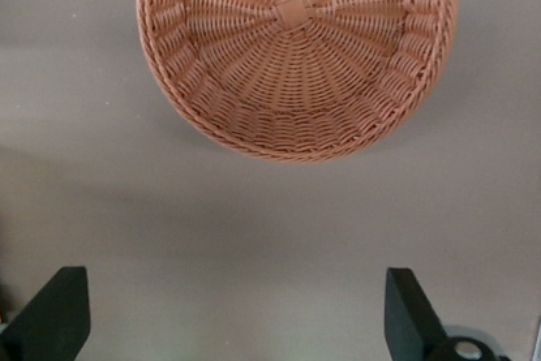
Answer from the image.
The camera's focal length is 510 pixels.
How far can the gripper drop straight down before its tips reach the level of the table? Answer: 39.0 centimeters
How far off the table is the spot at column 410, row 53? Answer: 3.0 centimeters
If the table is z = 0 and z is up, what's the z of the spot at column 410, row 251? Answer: 0.0 centimeters
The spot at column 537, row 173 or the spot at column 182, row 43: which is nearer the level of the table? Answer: The spot at column 537, row 173
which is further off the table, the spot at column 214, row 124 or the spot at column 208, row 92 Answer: The spot at column 214, row 124
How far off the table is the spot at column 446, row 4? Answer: 5.5 centimeters
